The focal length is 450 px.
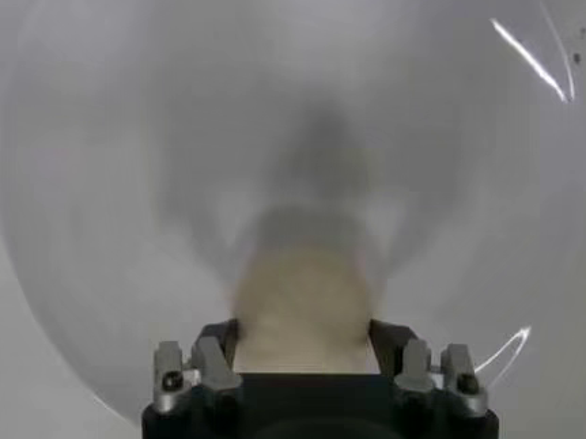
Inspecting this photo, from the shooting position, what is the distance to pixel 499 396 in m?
0.277

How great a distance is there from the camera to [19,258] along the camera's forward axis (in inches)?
9.37

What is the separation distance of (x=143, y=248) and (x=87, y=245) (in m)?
0.030

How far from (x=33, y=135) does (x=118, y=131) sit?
4.4 centimetres

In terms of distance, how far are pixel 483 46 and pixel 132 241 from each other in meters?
0.222

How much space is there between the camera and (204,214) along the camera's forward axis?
0.817 feet

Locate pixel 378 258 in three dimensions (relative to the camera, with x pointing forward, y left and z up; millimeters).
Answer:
(264, -50, -23)

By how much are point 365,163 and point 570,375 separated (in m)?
0.192

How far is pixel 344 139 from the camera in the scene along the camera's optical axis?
0.257m

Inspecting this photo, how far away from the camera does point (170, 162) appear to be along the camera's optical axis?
0.800 ft

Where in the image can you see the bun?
(302, 302)

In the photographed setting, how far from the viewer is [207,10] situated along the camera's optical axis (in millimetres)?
238

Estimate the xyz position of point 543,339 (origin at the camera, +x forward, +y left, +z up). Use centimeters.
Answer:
(27.6, -15.5, -7.4)

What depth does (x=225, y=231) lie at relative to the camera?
251mm

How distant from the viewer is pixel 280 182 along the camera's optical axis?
254 mm
